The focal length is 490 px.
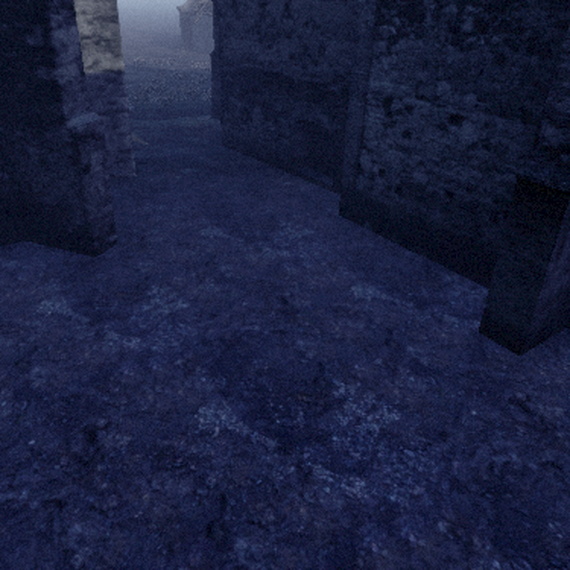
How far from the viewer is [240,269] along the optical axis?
8.11 metres

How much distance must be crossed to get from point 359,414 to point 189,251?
14.7 feet

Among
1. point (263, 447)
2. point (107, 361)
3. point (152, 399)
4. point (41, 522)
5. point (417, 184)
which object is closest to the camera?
point (41, 522)

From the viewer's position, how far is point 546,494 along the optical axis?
4.78 meters

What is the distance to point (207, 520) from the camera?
4345 mm

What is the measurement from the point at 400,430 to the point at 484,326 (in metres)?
2.28

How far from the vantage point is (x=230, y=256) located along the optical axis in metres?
8.51

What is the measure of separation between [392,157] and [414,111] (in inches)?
35.2

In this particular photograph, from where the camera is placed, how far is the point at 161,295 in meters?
7.34

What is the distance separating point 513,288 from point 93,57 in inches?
374

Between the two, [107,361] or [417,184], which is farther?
[417,184]

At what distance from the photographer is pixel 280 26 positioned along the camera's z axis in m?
10.9

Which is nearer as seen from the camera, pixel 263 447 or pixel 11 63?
pixel 263 447

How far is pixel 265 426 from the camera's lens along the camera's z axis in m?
5.28

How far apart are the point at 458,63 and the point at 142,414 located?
6444 mm

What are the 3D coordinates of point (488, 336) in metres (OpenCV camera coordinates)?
(2.71, 0.66, 6.78)

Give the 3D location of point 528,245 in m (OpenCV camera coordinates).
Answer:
(2.83, -0.49, 5.89)

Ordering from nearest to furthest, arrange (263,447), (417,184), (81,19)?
(263,447) → (417,184) → (81,19)

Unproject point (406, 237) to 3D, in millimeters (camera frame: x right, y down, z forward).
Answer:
(2168, -885, 8915)

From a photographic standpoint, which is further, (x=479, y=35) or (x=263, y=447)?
(x=479, y=35)

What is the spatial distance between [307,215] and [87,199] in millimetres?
4451

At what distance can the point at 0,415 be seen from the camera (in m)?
5.20

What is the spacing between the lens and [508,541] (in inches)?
172
